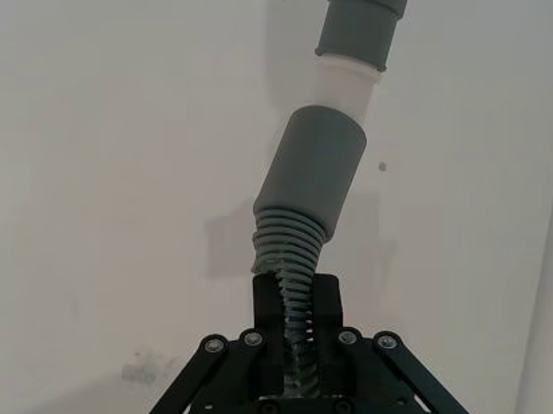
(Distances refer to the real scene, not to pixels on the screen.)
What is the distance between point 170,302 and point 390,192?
0.512 feet

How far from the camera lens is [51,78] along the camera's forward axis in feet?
0.83

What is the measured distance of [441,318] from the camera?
13.87 inches

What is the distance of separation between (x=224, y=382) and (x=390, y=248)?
21.8 centimetres

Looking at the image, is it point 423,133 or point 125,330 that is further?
point 423,133

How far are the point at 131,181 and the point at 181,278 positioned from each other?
0.185ft

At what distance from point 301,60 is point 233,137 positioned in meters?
0.07

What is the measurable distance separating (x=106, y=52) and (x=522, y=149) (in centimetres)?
29.7

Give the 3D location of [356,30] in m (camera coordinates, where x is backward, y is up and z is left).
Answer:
(-0.182, 0.060, -0.027)

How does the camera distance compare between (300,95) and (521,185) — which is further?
(521,185)

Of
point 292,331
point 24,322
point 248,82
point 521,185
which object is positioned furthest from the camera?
point 521,185

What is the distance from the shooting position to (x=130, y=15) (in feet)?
0.89

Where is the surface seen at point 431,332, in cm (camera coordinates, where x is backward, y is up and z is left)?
(-34.8, -8.4, -10.3)

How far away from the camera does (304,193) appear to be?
17.3 cm

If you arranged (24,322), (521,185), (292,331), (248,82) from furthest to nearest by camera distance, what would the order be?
(521,185) → (248,82) → (24,322) → (292,331)

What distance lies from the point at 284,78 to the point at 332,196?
0.503ft

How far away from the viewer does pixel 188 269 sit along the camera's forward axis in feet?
0.92

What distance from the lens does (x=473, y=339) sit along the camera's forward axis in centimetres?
36.4

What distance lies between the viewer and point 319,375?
5.91 inches

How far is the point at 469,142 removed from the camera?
370 millimetres

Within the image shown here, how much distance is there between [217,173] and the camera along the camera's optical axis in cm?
28.9

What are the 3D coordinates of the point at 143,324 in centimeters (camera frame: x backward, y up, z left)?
(-26.8, -6.1, 6.8)
